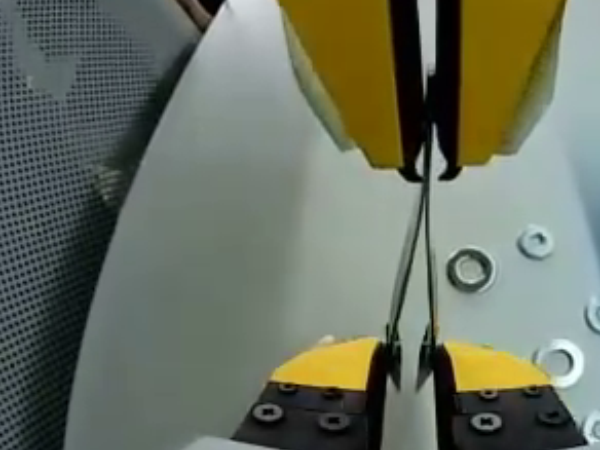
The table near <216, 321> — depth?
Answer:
169 mm, roughly.
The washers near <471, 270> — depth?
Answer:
161 mm, roughly.
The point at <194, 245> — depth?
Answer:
191 mm, roughly.
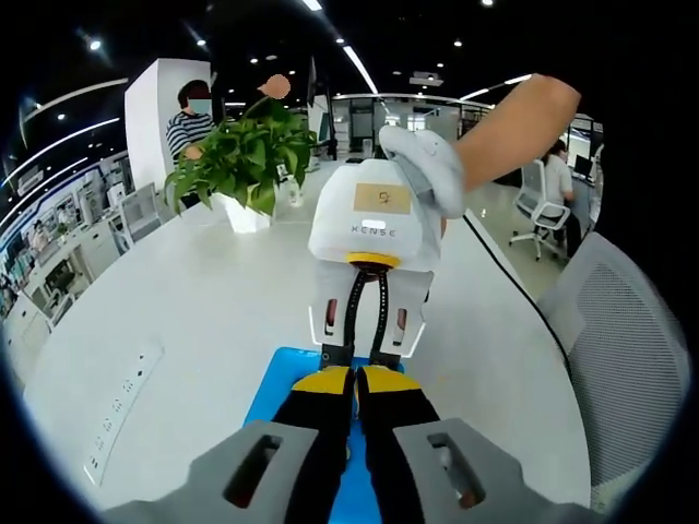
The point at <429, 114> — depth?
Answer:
4522 mm, roughly.
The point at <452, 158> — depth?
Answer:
97 mm, roughly.
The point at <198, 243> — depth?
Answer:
537 mm, roughly.
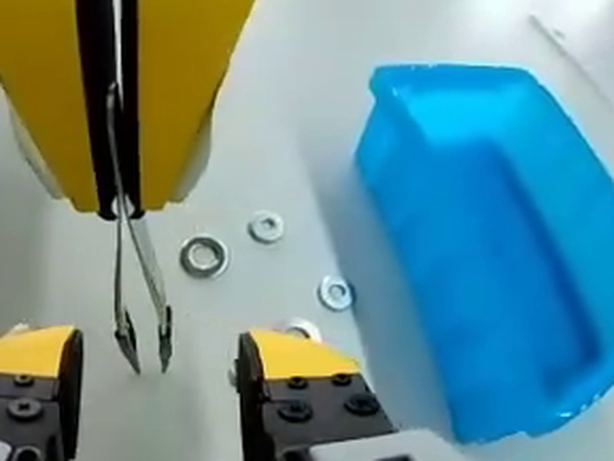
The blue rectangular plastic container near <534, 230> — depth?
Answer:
234 mm, roughly.
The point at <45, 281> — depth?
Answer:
154 mm, roughly.
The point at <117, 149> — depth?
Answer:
62 mm, roughly.
